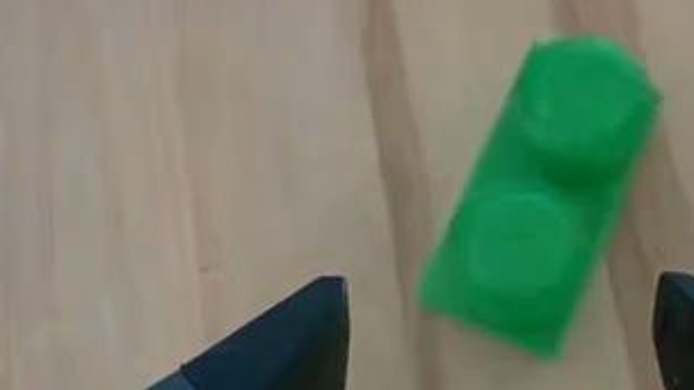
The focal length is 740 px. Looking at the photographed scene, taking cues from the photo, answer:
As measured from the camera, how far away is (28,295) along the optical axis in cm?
19.0

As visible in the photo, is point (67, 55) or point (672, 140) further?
point (67, 55)

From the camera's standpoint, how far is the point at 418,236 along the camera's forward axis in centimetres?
17.8

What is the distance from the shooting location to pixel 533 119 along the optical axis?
14.6cm

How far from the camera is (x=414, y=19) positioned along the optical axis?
192mm

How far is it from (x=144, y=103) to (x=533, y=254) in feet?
0.363

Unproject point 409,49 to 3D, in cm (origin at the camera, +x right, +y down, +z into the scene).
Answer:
(1.7, -3.8, 19.0)

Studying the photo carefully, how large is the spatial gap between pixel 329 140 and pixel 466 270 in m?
0.059

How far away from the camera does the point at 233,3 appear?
201 mm

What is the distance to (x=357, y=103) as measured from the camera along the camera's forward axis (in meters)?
0.189

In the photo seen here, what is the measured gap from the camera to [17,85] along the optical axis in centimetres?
20.5

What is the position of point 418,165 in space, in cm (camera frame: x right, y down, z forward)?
(1.8, -0.7, 18.2)

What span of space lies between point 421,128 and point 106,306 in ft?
0.288

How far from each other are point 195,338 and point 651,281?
108 millimetres

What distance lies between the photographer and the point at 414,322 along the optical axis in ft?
0.567

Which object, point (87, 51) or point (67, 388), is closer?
point (67, 388)

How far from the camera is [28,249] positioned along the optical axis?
19.3 cm

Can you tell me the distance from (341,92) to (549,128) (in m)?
0.063

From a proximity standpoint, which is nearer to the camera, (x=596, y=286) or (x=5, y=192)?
(x=596, y=286)

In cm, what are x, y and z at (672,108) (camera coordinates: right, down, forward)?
(8.1, -2.2, 17.5)

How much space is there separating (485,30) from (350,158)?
48mm
